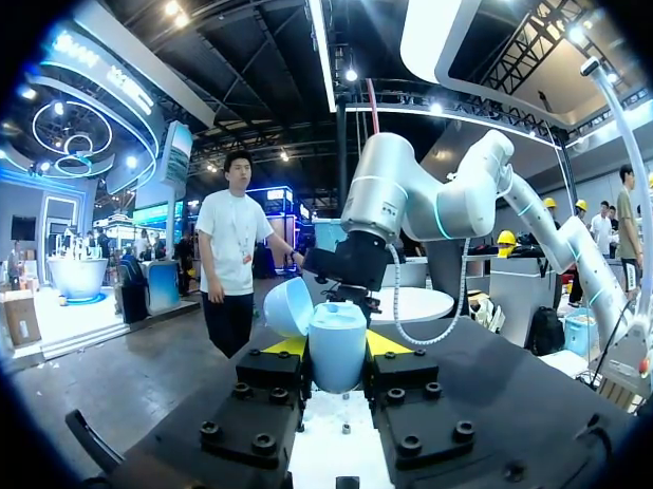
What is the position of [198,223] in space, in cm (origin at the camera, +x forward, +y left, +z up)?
(113.5, 74.6, 12.4)

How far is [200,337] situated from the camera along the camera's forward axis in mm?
1925

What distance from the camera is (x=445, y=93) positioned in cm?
261.2

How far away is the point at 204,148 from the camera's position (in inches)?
209.84

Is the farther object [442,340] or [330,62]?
[330,62]

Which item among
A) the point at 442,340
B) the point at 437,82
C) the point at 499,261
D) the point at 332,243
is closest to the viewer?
the point at 442,340

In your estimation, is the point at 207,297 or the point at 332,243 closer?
the point at 207,297

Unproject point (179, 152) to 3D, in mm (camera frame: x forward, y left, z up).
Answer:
(2610, 2236, 1386)

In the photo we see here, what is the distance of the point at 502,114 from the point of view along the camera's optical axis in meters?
2.48

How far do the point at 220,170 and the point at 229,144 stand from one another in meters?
0.79

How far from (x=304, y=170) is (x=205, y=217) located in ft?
17.16

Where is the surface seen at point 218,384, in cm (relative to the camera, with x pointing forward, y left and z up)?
(31.0, 20.0, -25.3)

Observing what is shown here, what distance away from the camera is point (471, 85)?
187.6cm

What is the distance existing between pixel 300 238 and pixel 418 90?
423.3 cm

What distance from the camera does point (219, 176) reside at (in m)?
5.60

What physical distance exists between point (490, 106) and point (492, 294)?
10.508 feet

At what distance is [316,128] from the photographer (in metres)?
5.20

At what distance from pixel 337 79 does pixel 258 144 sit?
3.59 metres

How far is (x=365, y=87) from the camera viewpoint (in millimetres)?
2726

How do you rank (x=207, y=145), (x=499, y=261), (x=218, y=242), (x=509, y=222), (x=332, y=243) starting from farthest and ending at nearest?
(x=207, y=145), (x=509, y=222), (x=499, y=261), (x=332, y=243), (x=218, y=242)

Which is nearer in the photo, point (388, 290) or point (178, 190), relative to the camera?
point (388, 290)

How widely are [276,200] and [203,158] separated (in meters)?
2.60

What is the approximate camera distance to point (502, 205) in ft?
15.11
